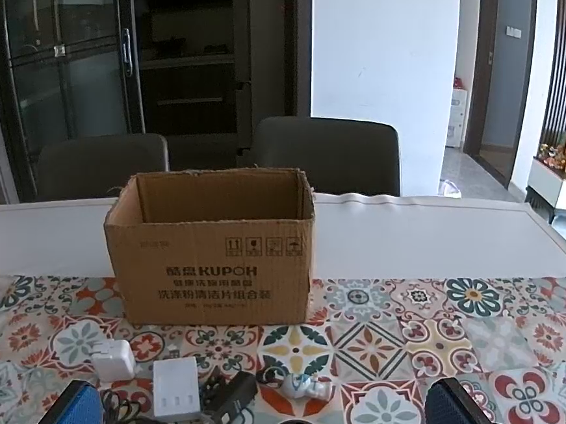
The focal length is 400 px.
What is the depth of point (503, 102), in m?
3.051
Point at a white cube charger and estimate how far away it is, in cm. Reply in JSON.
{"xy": [175, 377], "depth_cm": 41.5}
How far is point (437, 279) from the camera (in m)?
0.580
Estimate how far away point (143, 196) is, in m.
0.545
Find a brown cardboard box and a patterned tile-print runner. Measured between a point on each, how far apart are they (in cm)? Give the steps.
Brown cardboard box: at (210, 248), depth ≈ 42.7 cm
Patterned tile-print runner: at (542, 350), depth ≈ 44.1 cm
Difference across the image ≈ 45.8 cm
Depth difference = 44.1 - 42.7 = 1.4 cm
Total distance = √(difference across the image² + depth difference²) = √(45.8² + 1.4²) = 45.8 cm
